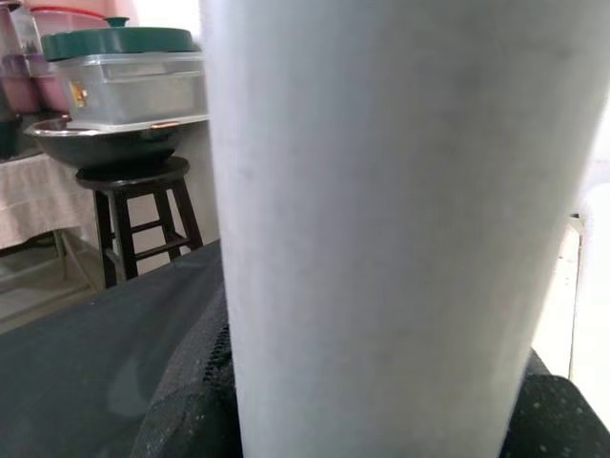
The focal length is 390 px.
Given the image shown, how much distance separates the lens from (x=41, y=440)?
0.792 feet

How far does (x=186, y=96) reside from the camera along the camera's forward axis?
0.92 metres

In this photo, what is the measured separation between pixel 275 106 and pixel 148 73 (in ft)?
3.05

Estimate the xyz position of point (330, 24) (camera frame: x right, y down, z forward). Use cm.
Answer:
(0.3, -2.2, 4.2)

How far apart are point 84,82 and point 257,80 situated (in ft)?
3.06

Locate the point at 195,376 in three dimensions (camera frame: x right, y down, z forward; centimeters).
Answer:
(-1.8, 2.5, 6.4)

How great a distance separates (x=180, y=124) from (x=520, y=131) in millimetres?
980

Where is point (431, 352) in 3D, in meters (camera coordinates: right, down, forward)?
(0.018, 0.018, 0.054)

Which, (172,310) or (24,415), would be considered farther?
(172,310)

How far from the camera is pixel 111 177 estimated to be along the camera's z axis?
0.89 m

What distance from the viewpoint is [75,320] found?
35.3 centimetres

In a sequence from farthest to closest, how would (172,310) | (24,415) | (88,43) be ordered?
(88,43) → (172,310) → (24,415)

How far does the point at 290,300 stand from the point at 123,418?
259 millimetres

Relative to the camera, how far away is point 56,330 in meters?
0.34

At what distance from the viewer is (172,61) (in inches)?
34.44

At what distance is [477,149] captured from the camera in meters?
0.04

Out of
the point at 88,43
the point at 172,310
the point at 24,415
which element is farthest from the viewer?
the point at 88,43

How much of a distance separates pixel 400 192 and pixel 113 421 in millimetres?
279

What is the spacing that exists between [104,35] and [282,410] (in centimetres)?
90.2

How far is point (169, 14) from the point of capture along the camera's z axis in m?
0.85

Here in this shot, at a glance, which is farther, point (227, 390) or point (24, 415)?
point (24, 415)

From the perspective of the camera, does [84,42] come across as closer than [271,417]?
No

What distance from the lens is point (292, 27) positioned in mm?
43
